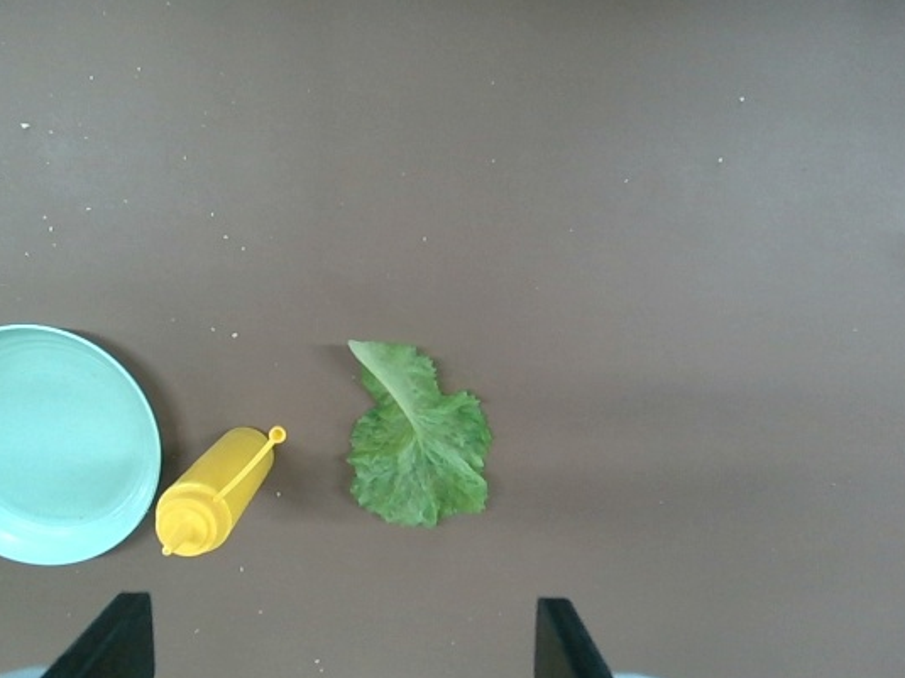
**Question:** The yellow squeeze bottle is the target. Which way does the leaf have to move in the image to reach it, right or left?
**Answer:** Left.

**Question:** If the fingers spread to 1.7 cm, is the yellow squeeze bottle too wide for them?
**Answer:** Yes.

